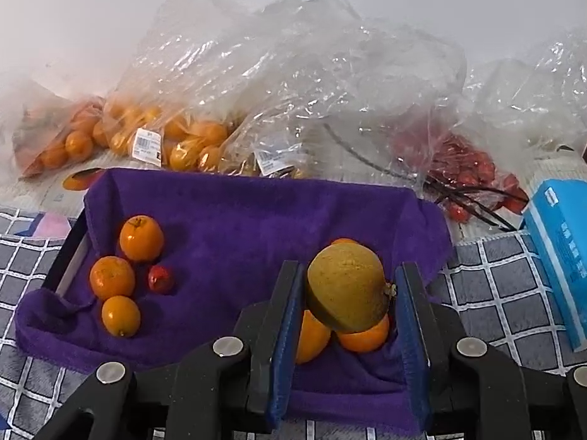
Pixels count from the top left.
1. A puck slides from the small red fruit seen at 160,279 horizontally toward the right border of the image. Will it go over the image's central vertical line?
yes
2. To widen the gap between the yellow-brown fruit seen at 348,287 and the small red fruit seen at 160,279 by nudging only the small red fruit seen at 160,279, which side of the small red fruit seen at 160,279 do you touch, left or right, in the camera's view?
right
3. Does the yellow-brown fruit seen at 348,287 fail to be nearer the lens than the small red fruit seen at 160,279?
no
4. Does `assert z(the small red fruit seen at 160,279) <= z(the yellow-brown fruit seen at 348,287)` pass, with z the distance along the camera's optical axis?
no
